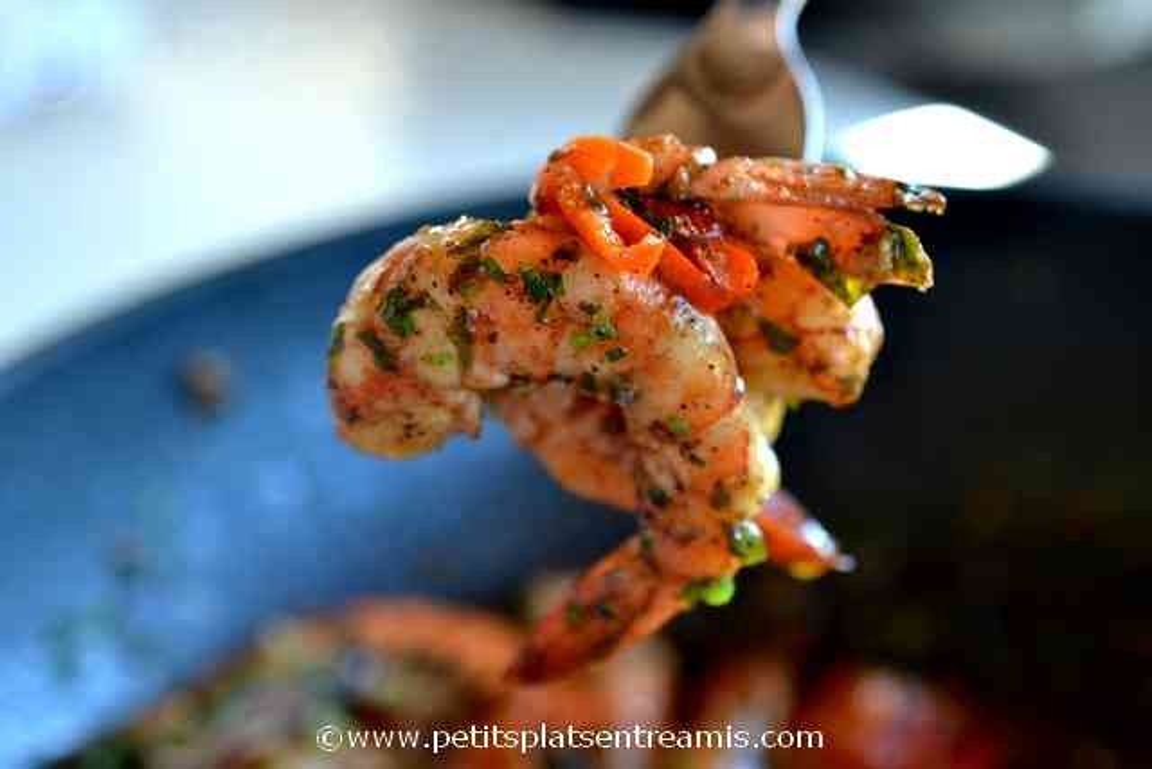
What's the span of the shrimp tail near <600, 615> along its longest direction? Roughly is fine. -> Around 21 mm.
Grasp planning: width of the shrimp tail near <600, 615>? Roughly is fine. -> Around 9 mm.
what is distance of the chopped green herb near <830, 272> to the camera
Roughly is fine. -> Around 229 mm.
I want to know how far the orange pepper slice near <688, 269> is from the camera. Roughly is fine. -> Around 221 mm.
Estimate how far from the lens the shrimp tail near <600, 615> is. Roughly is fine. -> Around 245 mm.
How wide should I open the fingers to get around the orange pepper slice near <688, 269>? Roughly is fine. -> Around 7 mm.
